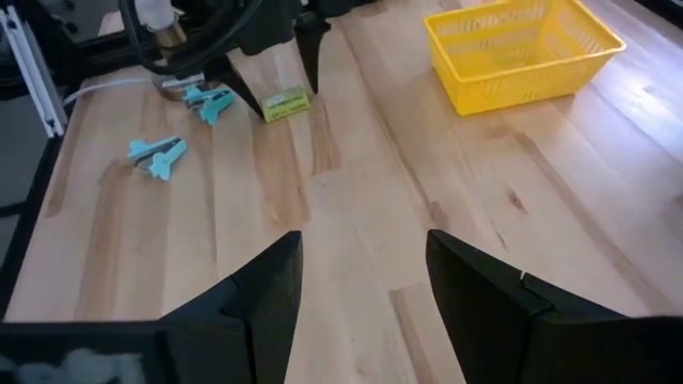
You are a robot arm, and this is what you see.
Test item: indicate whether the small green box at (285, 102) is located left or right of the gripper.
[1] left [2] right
[1] left
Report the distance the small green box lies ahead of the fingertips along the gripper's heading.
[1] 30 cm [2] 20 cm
[1] 30 cm
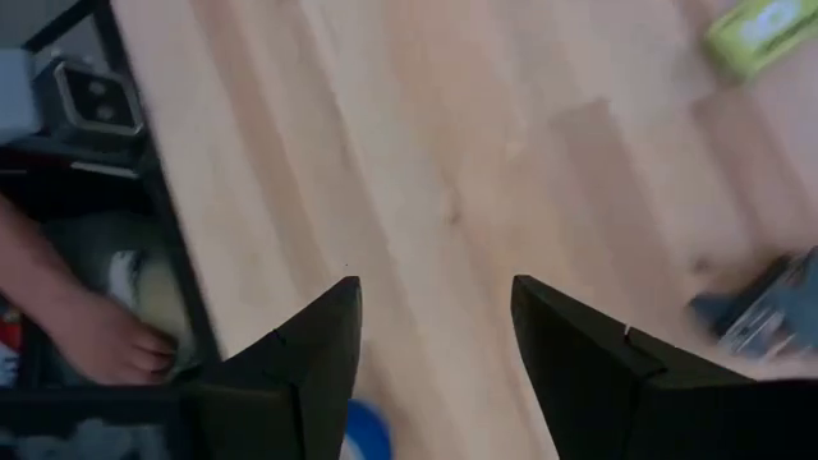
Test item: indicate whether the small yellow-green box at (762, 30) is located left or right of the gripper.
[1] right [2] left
[1] right
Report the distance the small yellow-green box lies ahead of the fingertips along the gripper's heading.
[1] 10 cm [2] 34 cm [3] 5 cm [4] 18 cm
[1] 10 cm
